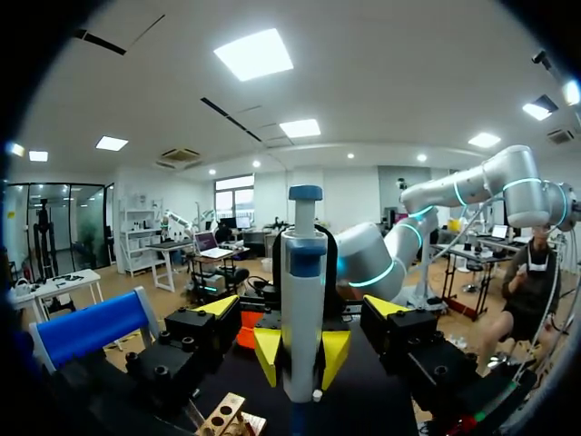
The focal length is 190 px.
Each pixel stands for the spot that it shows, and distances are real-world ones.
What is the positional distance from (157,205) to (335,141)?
14.850ft

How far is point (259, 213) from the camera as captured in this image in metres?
5.701

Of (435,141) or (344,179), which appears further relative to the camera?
(344,179)

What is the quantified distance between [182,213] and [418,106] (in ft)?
19.704

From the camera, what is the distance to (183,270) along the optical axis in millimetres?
3704

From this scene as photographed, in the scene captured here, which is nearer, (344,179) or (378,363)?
(378,363)

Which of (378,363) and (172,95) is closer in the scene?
(378,363)

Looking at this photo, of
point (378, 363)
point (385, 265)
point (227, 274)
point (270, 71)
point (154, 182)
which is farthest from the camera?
point (154, 182)

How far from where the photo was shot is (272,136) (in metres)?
3.276

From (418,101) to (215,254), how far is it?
3.200m

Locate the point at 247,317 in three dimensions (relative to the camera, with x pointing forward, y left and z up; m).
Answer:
(0.611, 0.186, -0.319)

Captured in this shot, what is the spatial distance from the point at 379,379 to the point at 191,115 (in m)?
3.081

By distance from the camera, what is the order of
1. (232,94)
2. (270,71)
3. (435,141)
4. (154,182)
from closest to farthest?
(270,71) < (232,94) < (435,141) < (154,182)

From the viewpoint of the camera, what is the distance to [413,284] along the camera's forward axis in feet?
8.866

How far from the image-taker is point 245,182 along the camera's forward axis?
5722 mm

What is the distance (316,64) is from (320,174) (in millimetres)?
3859

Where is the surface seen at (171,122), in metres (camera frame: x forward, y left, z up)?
(2.026, 1.878, 1.532)

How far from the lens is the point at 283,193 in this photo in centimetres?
552.9

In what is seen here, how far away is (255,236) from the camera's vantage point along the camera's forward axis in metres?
5.400

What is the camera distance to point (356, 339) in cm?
53.0

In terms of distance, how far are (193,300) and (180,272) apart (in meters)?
1.665

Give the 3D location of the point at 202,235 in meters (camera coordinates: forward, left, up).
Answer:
(2.121, 1.174, -0.102)

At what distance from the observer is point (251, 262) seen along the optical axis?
4626 mm
